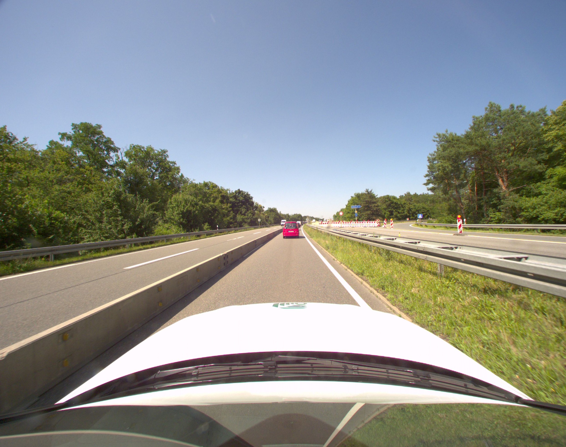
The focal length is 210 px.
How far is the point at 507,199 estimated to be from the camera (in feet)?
75.7

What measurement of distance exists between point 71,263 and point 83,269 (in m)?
2.02

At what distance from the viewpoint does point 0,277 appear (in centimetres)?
664

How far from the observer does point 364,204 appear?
2824 inches

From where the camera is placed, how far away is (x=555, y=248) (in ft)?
26.6

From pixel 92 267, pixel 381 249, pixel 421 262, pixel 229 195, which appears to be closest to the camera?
pixel 421 262

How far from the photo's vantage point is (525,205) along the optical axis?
21092 millimetres

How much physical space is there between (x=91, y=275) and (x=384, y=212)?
81391mm

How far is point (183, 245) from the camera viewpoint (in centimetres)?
1585

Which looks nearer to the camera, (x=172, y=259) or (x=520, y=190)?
(x=172, y=259)

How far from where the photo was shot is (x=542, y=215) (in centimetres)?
1963

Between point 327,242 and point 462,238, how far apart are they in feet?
26.1

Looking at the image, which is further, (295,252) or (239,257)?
(295,252)

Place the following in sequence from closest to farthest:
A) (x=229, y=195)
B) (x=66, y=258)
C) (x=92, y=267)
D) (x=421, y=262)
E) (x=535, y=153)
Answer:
(x=421, y=262)
(x=92, y=267)
(x=66, y=258)
(x=535, y=153)
(x=229, y=195)

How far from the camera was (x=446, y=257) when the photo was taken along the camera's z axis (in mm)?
3956

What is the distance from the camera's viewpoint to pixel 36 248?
358 inches

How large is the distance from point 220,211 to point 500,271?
4757cm

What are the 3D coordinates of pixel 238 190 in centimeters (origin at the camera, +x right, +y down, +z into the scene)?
(-1536, -984, 6653)

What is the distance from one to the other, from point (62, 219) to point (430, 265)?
17.1 meters

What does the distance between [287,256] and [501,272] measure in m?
7.49

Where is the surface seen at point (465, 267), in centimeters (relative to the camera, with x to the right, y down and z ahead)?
(291, 73, 345)

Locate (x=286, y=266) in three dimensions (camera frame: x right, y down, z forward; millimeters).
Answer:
(-23, 1535, 7402)

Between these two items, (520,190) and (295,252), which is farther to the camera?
(520,190)
